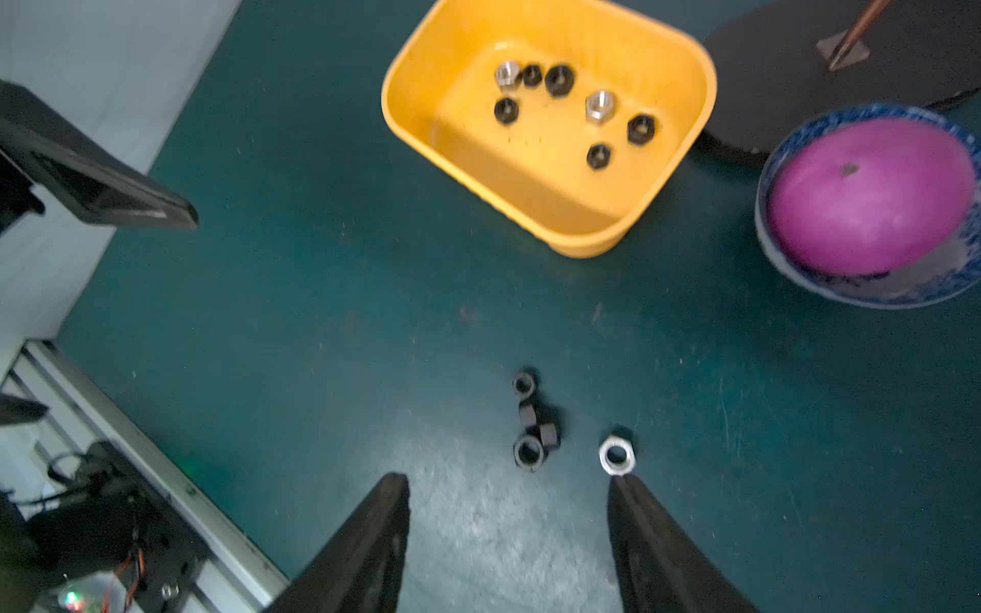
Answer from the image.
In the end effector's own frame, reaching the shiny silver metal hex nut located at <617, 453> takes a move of 8.6 centimetres right, 12.0 centimetres down and 11.9 centimetres forward.
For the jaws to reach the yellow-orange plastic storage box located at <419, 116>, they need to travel 7.8 centimetres left, 8.8 centimetres up and 30.3 centimetres forward.
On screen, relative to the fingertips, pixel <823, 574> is lower.
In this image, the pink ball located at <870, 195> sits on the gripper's right.
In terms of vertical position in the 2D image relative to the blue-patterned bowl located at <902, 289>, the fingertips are further down.
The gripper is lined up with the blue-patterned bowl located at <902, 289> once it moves 23.1 centimetres right and 0.5 centimetres up.
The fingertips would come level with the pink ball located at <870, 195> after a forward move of 12.6 centimetres.
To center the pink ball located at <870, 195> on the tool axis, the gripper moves 19.7 centimetres right and 5.3 centimetres up.
